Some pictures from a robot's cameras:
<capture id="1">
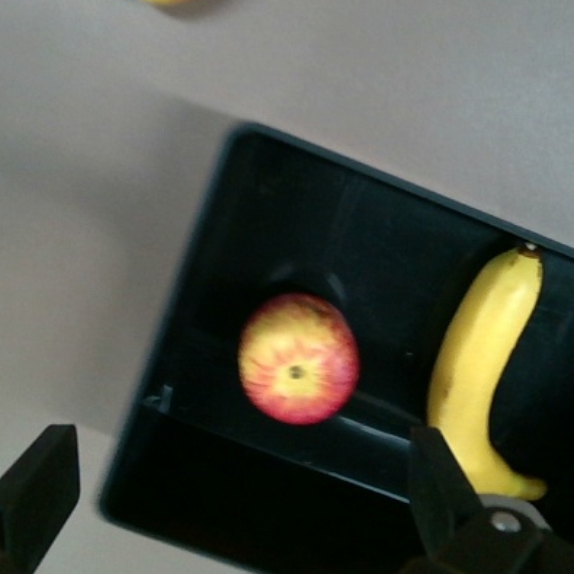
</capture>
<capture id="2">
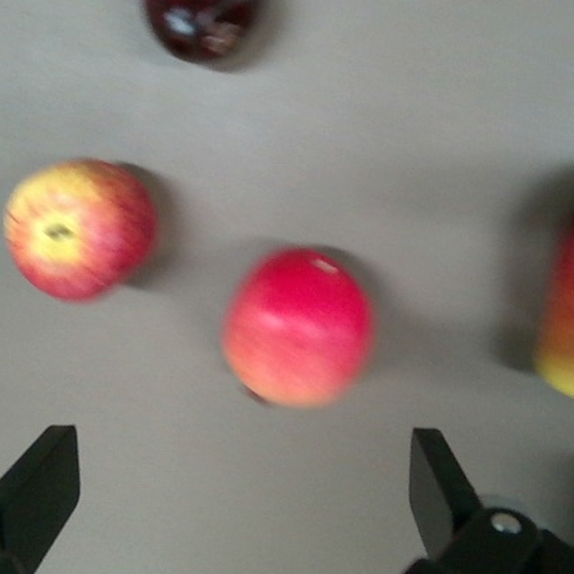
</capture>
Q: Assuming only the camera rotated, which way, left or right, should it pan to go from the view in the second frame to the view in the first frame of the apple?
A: left
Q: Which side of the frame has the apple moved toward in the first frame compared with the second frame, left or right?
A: right
